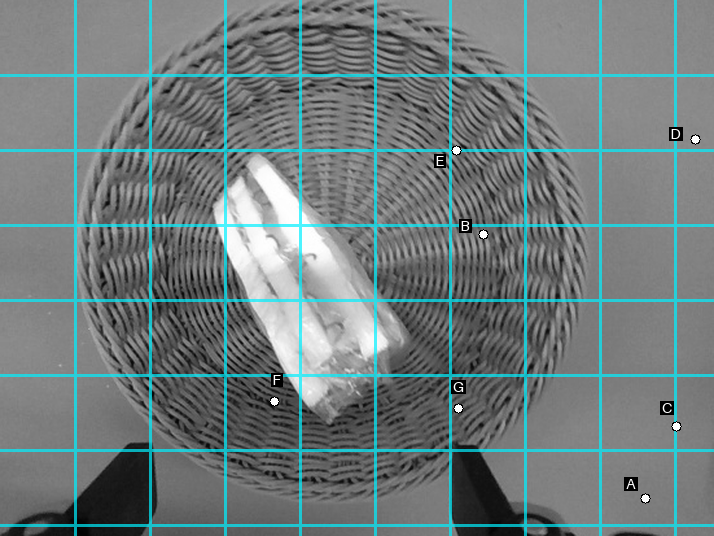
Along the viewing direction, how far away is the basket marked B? 12.8 inches.
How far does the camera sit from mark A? 14.6 inches.
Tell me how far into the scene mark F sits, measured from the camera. 13.4 inches.
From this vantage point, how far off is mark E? 12.5 inches.
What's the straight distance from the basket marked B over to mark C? 8.1 inches.
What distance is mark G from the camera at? 12.6 inches.
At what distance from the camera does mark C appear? 14.3 inches.
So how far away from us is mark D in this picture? 13.0 inches.
